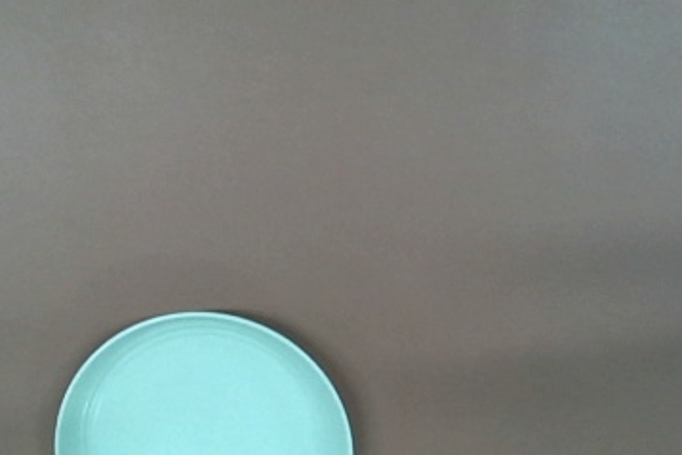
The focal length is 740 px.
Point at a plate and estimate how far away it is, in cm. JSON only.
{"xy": [202, 431], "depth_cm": 50.6}
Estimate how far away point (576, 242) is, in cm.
47.1
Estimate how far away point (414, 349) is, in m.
0.49
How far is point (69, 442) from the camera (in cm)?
49.8
